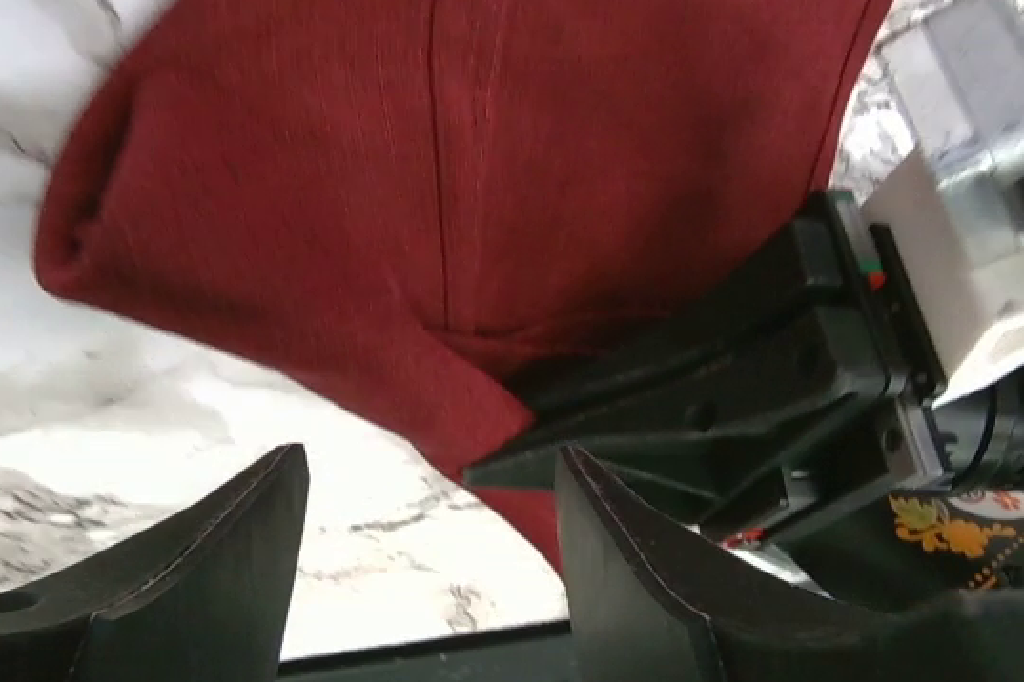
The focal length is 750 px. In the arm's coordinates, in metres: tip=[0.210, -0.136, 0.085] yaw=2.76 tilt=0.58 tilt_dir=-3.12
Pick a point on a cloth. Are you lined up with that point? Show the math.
Cloth: at (424, 149)
Spot straight below the gripper: (344, 359)
Error right in the picture ≈ 0.041 m
Error up in the picture ≈ 0.033 m
Picture right, in the arm's axes = (cos(yaw), sin(yaw)) = (cos(2.76), sin(2.76)) = (-0.928, 0.372)
Picture up, in the arm's axes = (-sin(yaw), cos(yaw)) = (-0.372, -0.928)
Move = error right × picture right + error up × picture up = 0.041 × (-0.928, 0.372) + 0.033 × (-0.372, -0.928) = (-0.050, -0.015) m
New position = tip + move = (0.210, -0.136) + (-0.050, -0.015) = (0.160, -0.151) m
Length of the move = √((-0.050)² + (-0.015)²) = 0.052 m
Lined up (within 0.02 m)? 0.052 ≥ 0.02, so no
